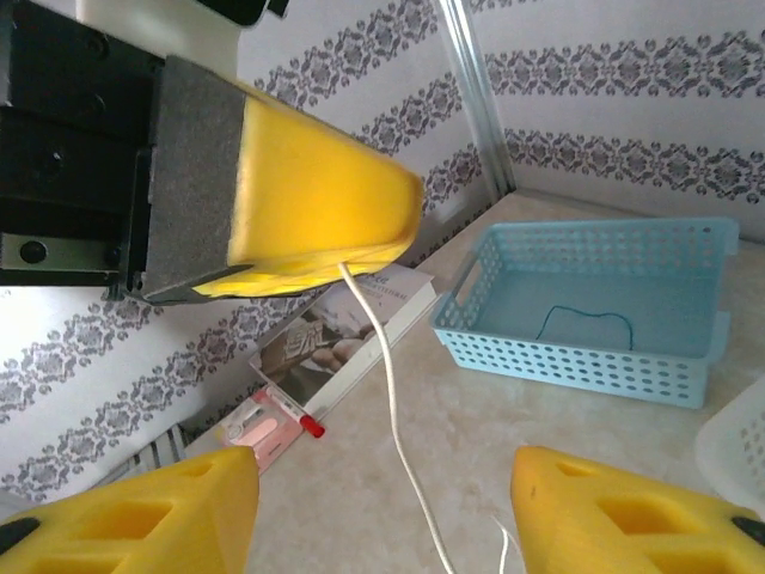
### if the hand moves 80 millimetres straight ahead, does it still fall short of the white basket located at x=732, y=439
yes

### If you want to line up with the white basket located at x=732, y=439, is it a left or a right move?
right

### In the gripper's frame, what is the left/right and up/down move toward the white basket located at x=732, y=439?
248 millimetres to the right / 166 millimetres down

